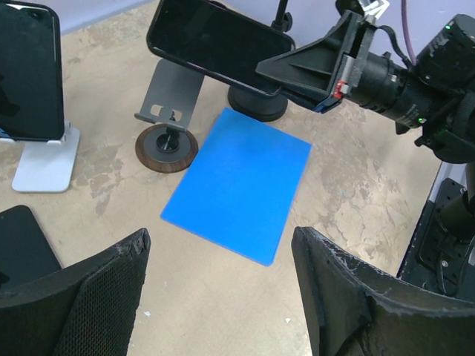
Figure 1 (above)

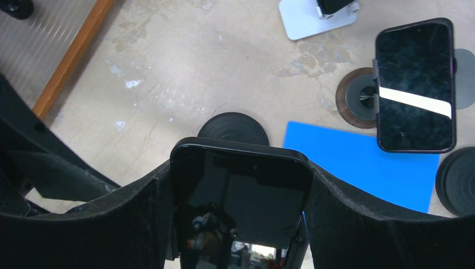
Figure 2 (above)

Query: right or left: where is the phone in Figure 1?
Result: left
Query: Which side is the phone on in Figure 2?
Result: right
